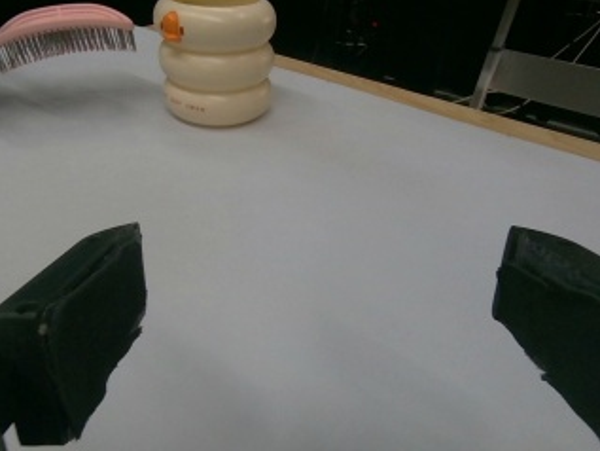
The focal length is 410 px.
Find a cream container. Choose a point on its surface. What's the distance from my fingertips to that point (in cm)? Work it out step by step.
Where the fingertips would meet: at (309, 247), depth ≈ 11.2 cm
Cream container: at (218, 61), depth ≈ 33.1 cm
Ahead = object depth − fingertip depth = 33.1 − 11.2 = 21.9 cm
Right of the fingertips ≈ -5.6 cm
Down from the fingertips ≈ -13.6 cm
Distance = √(ahead² + right² + down²) = √(21.9² + (-5.6)² + (-13.6)²) = 26.4 cm
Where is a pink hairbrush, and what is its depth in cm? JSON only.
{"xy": [55, 31], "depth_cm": 34.8}
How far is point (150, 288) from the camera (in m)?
0.22
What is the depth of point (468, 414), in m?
0.17
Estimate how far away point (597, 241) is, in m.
0.27
